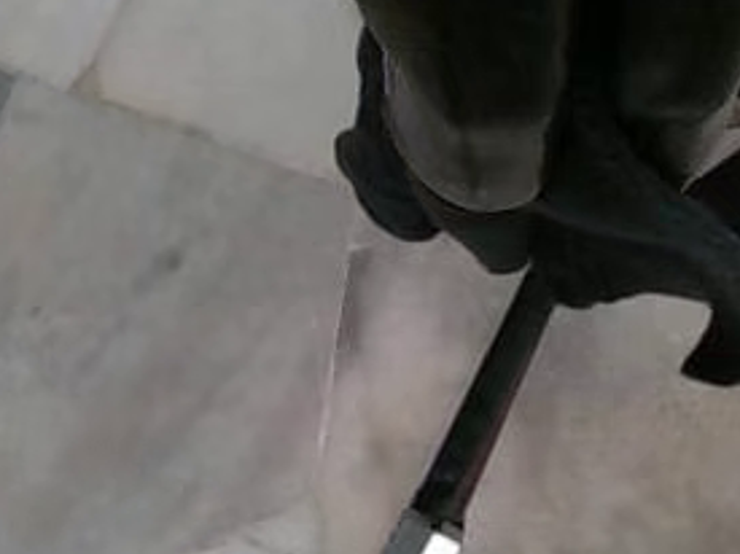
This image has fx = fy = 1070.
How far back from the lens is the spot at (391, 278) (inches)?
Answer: The spot at (391, 278) sits about 24.6 in away.
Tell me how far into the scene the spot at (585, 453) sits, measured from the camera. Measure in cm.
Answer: I'd say 61.2 cm.
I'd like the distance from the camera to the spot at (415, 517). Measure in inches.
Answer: Depth: 13.0 in.
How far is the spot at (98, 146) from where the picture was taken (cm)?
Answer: The spot at (98, 146) sits about 65.0 cm away.
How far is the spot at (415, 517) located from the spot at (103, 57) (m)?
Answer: Just about 0.410 m.
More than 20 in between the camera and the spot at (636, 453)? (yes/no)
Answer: Yes
